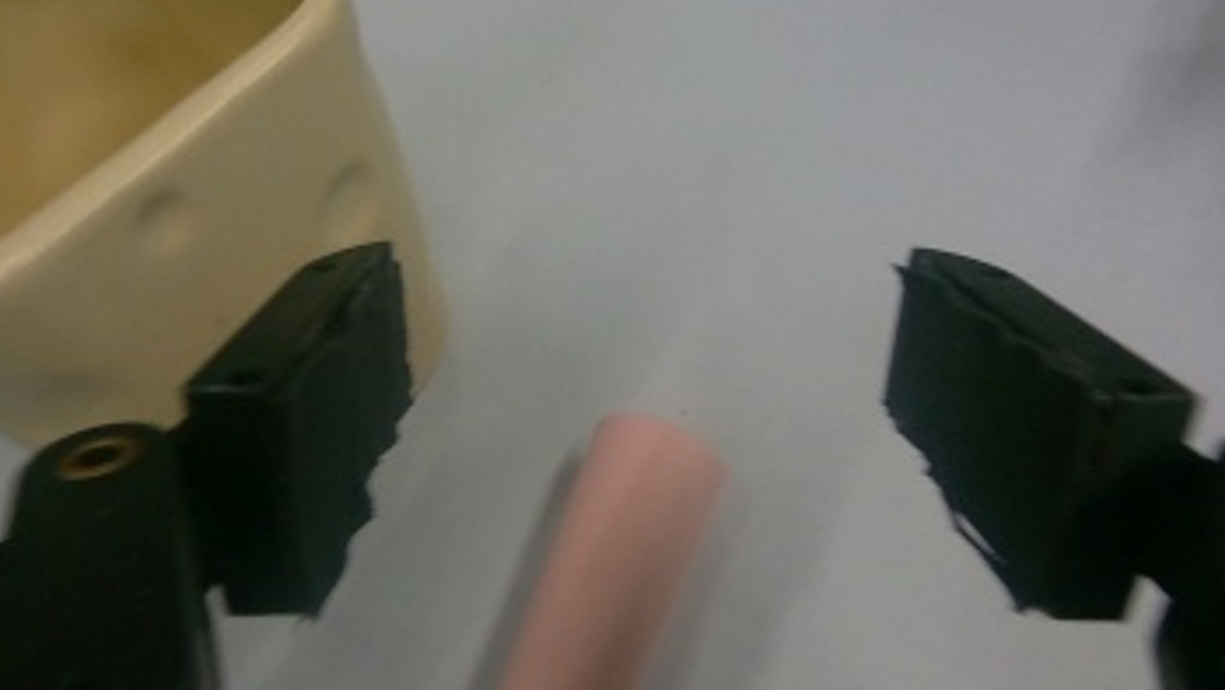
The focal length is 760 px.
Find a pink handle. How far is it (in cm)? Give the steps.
Position in the image: (645, 488)
Opposite edges: (556, 543), (672, 592)
Apparent size = √((672 − 556)² + (592 − 543)²) = 126 px
True size ≈ 2.6 cm
Distance from the camera = focal length × true size ÷ apparent size = 760 × 2.6 ÷ 126 = 15.7 cm
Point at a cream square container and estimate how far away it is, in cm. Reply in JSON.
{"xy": [1, 47], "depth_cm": 14.7}
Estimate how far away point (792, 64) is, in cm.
26.7
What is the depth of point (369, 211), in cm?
14.1
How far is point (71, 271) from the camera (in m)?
0.093
